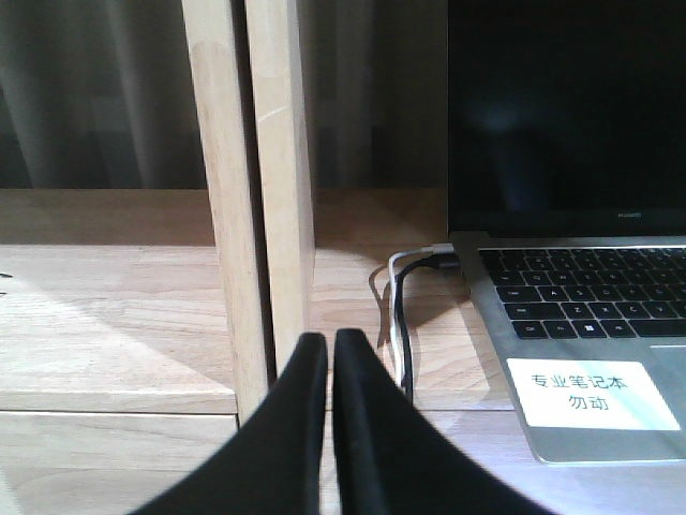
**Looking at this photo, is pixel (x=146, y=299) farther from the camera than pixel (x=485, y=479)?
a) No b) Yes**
b)

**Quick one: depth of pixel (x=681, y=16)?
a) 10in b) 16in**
b)

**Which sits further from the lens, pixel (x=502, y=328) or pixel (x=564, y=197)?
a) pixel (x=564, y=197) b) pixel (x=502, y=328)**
a)

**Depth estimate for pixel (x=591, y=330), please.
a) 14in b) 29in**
a)

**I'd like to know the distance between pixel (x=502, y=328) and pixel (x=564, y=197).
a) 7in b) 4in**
a)

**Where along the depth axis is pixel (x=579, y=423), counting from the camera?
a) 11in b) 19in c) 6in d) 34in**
a)

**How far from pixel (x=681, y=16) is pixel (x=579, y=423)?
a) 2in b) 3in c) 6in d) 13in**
d)

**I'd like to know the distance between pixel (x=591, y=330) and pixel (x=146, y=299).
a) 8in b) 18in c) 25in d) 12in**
d)

